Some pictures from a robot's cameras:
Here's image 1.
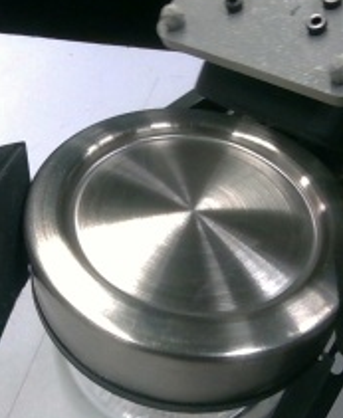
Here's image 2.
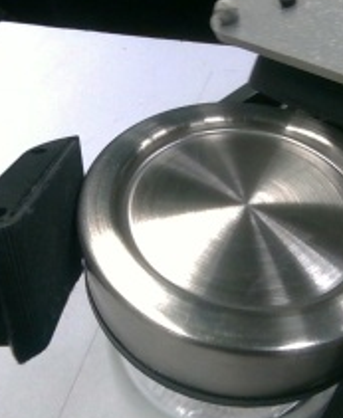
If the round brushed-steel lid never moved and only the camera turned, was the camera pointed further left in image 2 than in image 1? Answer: yes
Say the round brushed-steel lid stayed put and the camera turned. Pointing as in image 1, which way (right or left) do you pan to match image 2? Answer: left
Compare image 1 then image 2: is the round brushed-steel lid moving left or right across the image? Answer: right
